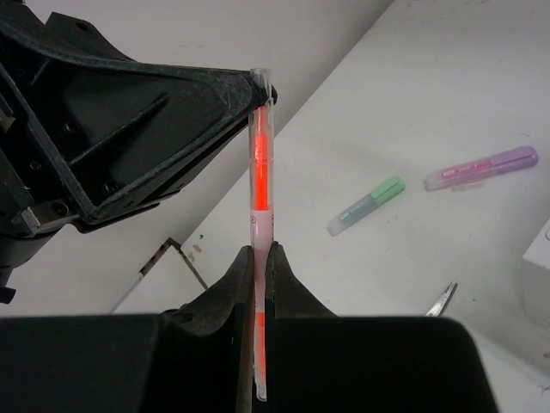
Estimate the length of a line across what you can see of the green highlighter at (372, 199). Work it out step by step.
Real span ≈ 12.2 cm
Edge pixels: (328, 231), (402, 179)
Span in pixels = sqrt((402 - 328)^2 + (231 - 179)^2) = 90 px
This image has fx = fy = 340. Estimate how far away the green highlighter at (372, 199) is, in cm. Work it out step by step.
Depth = focal length * real span / span in pixels = 340 * 12.2 / 90 = 46.1 cm
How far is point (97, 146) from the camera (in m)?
0.134
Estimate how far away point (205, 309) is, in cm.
8.0
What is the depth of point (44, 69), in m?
0.135
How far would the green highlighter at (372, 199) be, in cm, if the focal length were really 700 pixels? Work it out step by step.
Depth = focal length * real span / span in pixels = 700 * 12.2 / 90 = 94.9 cm
